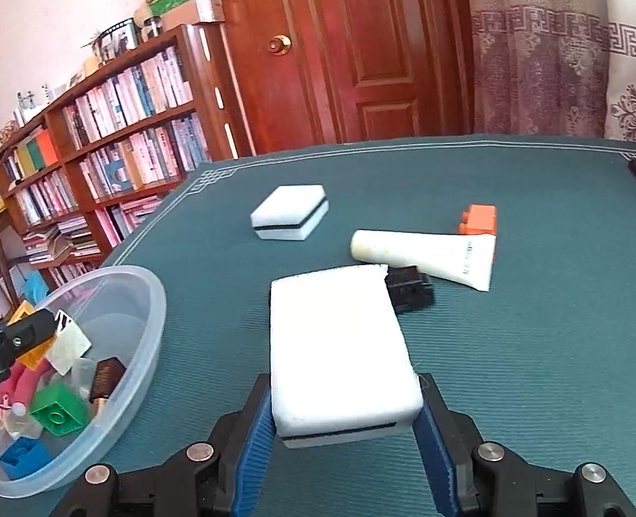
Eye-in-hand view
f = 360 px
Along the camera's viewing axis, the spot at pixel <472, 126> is 102.8 centimetres out.
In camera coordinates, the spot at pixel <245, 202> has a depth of 42.2 centimetres.
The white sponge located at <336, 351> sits 11.1 centimetres from the camera.
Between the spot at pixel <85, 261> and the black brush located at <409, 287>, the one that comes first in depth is the black brush located at <409, 287>.
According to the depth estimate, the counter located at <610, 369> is 14.2 centimetres from the camera.
